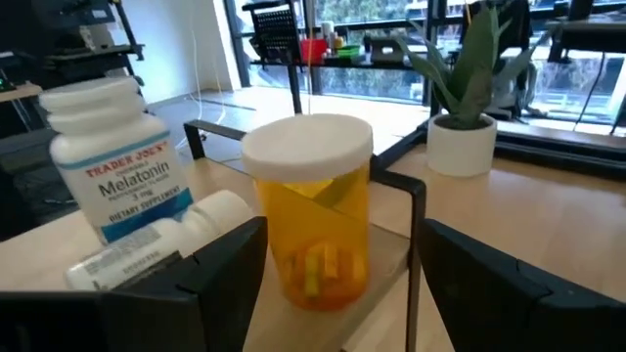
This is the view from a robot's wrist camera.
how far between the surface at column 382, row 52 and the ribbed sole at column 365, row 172 not in the image
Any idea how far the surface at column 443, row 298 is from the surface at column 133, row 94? 0.157 m
